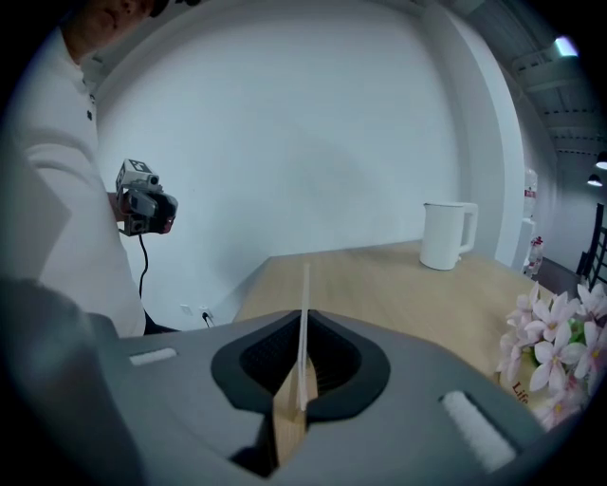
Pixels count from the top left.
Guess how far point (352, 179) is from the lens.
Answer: 57.9 cm
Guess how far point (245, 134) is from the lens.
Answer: 52.1 cm
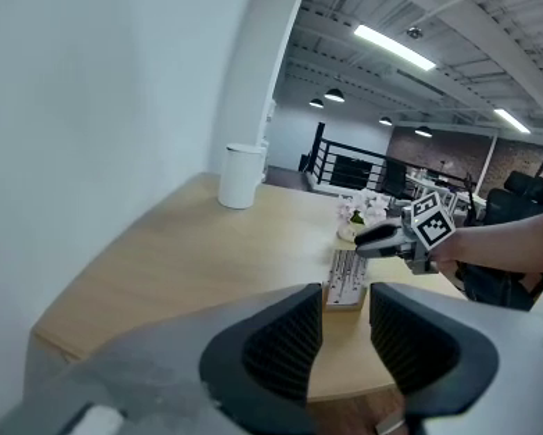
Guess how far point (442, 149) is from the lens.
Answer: 329.3 cm
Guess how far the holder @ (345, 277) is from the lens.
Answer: 43.2 cm
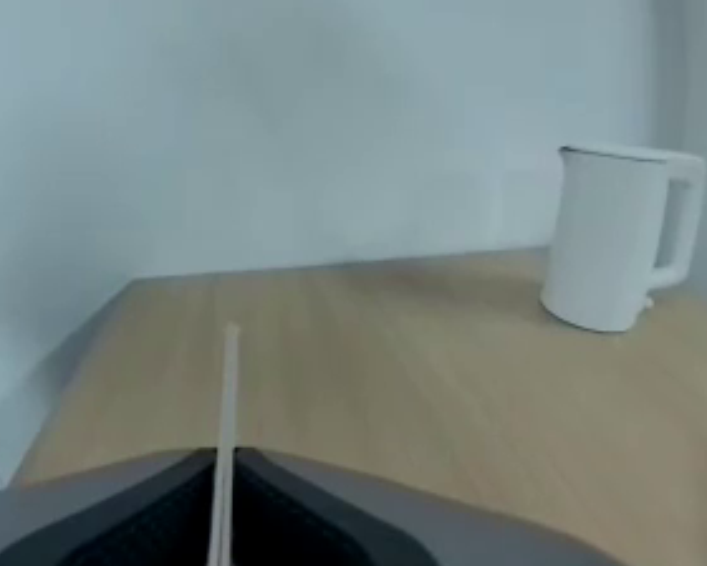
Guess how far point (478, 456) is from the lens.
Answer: 32.4 cm
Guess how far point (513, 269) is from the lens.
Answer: 69.2 cm
